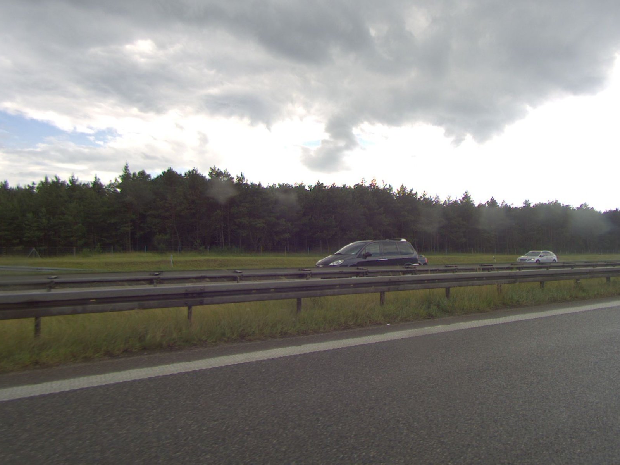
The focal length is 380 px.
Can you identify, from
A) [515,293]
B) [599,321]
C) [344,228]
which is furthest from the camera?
[344,228]

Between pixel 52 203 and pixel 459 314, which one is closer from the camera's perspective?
pixel 459 314

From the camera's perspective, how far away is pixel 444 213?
75.3 metres

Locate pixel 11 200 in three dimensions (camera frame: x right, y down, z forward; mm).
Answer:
(-34178, -3490, 43778)

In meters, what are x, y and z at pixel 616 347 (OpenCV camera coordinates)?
(4.40, 1.59, 5.47)

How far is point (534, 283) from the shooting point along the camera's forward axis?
35.4ft

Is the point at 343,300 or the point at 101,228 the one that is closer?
the point at 343,300

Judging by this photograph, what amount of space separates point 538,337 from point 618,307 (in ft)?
14.4

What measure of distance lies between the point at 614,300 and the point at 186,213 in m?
54.2

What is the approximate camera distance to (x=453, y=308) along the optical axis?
802 centimetres

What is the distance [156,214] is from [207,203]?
7.18m

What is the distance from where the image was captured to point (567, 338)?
19.4ft

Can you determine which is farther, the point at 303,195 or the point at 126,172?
the point at 303,195

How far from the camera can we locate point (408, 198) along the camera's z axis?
229 ft

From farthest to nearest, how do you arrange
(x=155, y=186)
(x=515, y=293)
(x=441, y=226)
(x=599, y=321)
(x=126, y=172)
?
(x=441, y=226) > (x=155, y=186) > (x=126, y=172) > (x=515, y=293) > (x=599, y=321)

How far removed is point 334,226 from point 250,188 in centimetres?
1386

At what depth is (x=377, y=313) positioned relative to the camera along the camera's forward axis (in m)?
7.09

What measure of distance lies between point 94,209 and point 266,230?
22.4 m

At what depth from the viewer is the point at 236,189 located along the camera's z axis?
56.4m

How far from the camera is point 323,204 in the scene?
63.3m

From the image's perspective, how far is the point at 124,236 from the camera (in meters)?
52.3

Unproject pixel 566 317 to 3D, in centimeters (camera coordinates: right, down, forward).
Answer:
(507, 161, 752)

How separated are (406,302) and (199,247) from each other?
45.1 metres
